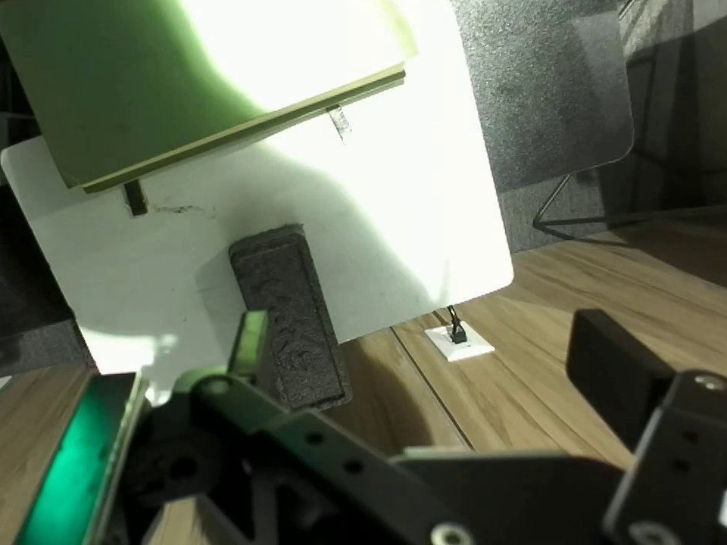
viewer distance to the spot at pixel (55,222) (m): 0.345
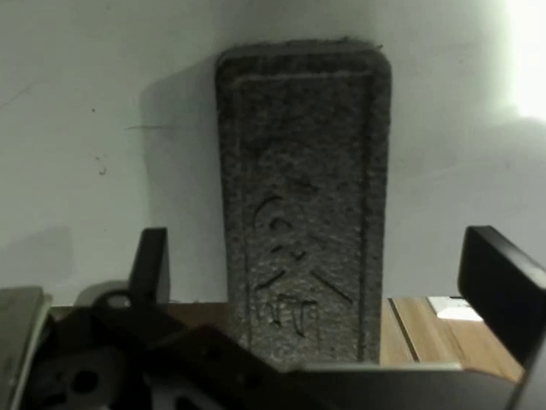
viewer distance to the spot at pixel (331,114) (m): 0.150
